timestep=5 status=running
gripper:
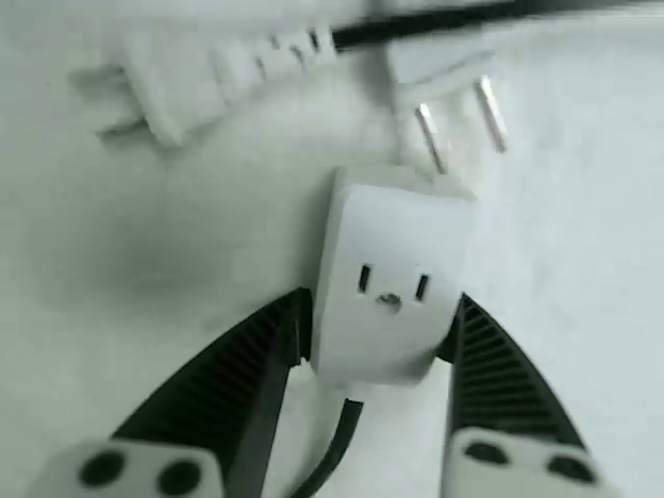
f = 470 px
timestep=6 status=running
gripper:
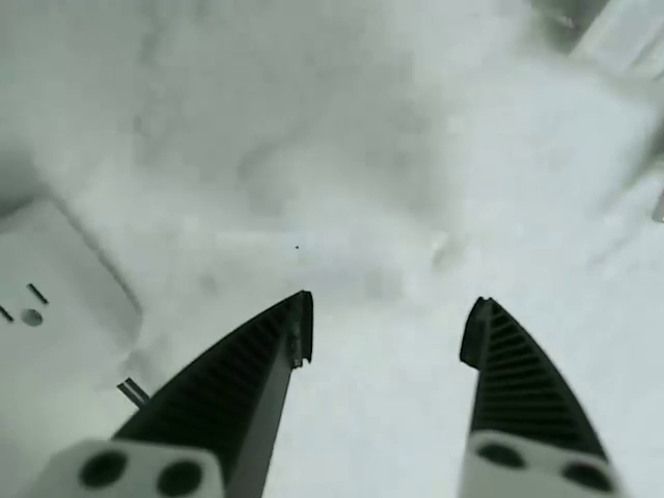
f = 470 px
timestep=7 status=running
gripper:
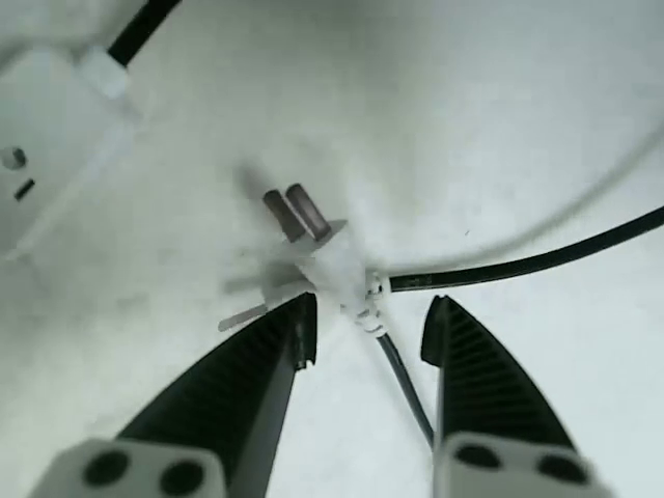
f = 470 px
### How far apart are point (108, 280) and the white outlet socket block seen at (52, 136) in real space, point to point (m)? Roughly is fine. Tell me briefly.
Roughly 0.05 meters in a straight line.

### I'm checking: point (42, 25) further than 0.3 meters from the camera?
No.

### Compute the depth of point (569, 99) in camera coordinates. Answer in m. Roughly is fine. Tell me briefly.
Roughly 0.15 meters.

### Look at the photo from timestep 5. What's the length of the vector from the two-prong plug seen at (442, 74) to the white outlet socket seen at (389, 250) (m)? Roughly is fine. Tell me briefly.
Approximately 0.04 meters.

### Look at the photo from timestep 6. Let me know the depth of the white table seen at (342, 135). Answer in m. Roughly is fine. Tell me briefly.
Looks like 0.14 meters.

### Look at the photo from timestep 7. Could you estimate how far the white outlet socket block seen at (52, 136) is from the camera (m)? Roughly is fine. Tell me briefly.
Looks like 0.12 meters.

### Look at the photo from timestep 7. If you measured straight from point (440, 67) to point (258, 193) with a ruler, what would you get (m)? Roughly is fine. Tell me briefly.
Estimated: 0.07 meters.

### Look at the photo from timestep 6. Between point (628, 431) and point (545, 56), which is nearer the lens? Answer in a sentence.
Pretty sure it's point (545, 56).

